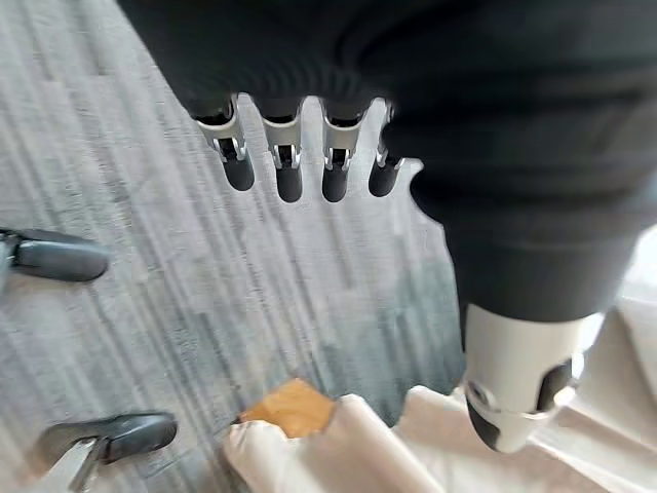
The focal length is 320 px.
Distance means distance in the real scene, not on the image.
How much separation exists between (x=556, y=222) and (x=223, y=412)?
23.78 inches

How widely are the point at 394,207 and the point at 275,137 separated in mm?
590

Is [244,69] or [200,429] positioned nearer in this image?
[244,69]

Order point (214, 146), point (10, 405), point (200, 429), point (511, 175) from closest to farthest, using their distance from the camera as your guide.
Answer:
point (511, 175) → point (214, 146) → point (10, 405) → point (200, 429)

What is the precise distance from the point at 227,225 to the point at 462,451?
46.8 centimetres

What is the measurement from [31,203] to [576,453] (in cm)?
71.7

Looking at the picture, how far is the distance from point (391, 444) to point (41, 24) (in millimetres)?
705

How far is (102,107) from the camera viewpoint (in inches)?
18.02

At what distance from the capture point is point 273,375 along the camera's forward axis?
588 mm

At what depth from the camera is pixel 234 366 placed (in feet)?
1.83

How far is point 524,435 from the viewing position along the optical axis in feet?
0.27

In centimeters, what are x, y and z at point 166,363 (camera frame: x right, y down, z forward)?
(-26.6, 15.6, 51.1)

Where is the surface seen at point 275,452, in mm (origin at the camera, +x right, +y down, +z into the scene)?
(-90, 287, 492)

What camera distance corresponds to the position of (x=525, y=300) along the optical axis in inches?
2.41

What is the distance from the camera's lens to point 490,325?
0.225ft

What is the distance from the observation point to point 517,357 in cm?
6.7

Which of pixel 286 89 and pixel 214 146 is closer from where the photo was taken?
pixel 286 89

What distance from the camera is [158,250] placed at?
50.0cm

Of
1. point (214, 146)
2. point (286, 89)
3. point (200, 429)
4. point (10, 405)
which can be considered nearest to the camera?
point (286, 89)

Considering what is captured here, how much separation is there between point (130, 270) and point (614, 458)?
639 millimetres

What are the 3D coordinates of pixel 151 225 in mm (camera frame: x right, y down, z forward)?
(-281, -61, 494)

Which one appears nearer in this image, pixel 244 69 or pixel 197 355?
pixel 244 69

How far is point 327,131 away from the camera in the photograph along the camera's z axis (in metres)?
0.13
